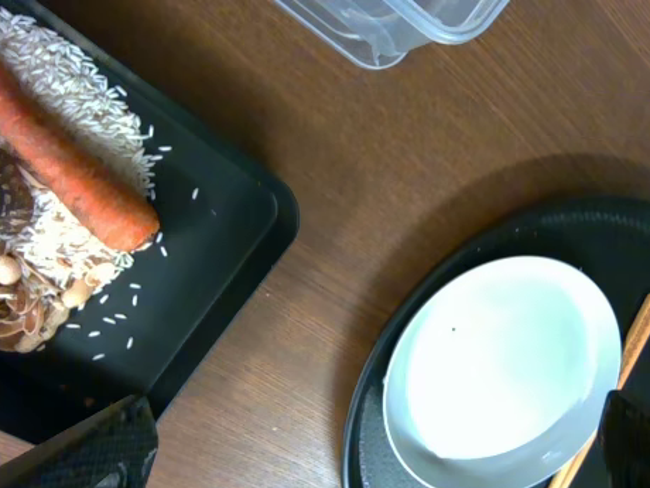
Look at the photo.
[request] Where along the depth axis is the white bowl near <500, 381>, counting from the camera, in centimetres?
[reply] 34.6 cm.
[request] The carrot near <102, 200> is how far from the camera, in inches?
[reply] 8.9 in.
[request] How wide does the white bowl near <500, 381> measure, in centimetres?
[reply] 18.9 cm.
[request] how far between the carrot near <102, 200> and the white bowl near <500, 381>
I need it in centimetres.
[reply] 28.5 cm.
